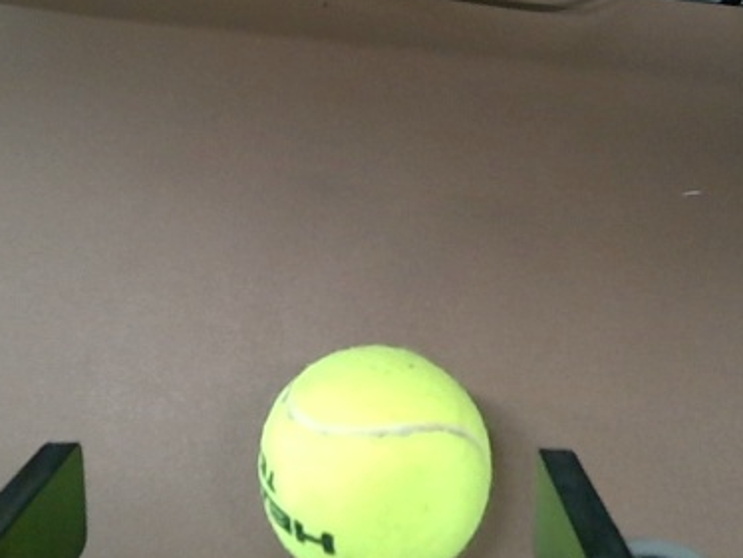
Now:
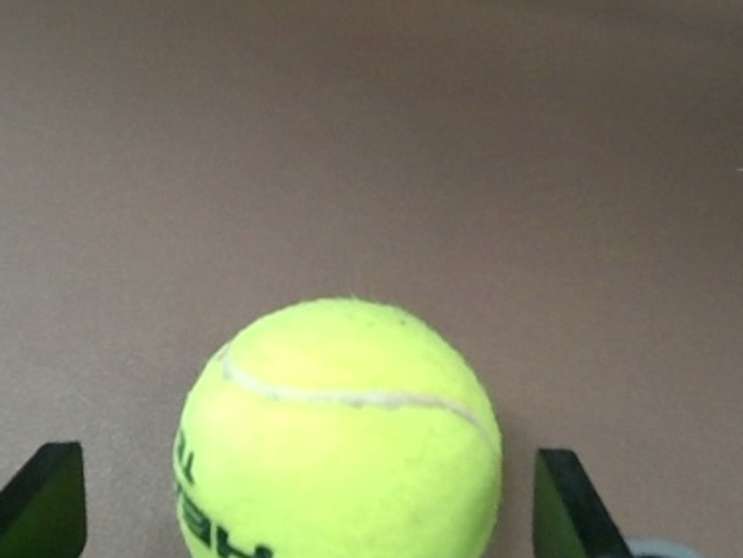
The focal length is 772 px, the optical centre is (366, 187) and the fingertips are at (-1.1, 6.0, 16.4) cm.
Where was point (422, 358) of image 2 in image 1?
[425, 394]
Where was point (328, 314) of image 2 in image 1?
[357, 365]
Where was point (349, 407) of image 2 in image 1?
[376, 437]
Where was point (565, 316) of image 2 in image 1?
[543, 328]
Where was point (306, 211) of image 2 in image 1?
[333, 253]
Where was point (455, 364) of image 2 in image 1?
[452, 393]
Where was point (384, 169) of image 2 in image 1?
[393, 213]
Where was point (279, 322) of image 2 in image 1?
[322, 372]
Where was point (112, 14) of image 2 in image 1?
[162, 95]
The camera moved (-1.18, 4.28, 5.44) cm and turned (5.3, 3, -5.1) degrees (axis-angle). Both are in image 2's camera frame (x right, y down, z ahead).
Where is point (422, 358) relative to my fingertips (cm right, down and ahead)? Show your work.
Match in image 1: (425, 394)
Lens distortion: small
With the camera's turn undone = (425, 394) rotated by (-5.3, -3, 5.1) degrees = (363, 475)
Shift in y = 475 − 358 = 117 px
Pixels from centre = 475 − 187 = 288 px
Depth = (focal length × move down − pixels from centre × move ahead) / shift = (772 × 4.28 − 288 × 5.44) / 117 = (3304.16 − 1566.72) / 117 = 1737.44 / 117 = 14.8 cm
Right of the camera = (x − centre x) × depth / focal length = (422 − 366) × 14.8 / 772 = 1.1 cm
Down from the camera = (y − centre y) × depth / focal length = (358 − 187) × 14.8 / 772 = 3.3 cm
From the fingertips = (right, down, depth) − fingertips = (1.1, 3.3, 14.8) − (-1.1, 6.0, 16.4) = (2.2, -2.7, -1.6) cm
Between the fingers? no
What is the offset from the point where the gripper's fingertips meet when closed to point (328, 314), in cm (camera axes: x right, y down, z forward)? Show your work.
Match in image 1: (357, 365)
Lens distortion: small
With the camera's turn undone = (357, 365) rotated by (-5.3, -3, 5.1) degrees = (296, 439)
Shift in y = 439 − 314 = 125 px
Pixels from centre = 439 − 187 = 252 px
Depth = (focal length × move down − pixels from centre × move ahead) / shift = (772 × 4.28 − 252 × 5.44) / 125 = (3304.16 − 1370.88) / 125 = 1933.28 / 125 = 15.5 cm
Right of the camera = (x − centre x) × depth / focal length = (328 − 366) × 15.5 / 772 = -0.8 cm
Down from the camera = (y − centre y) × depth / focal length = (314 − 187) × 15.5 / 772 = 2.5 cm
From the fingertips = (right, down, depth) − fingertips = (-0.8, 2.5, 15.5) − (-1.1, 6.0, 16.4) = (0.3, -3.5, -0.9) cm
Between the fingers? no
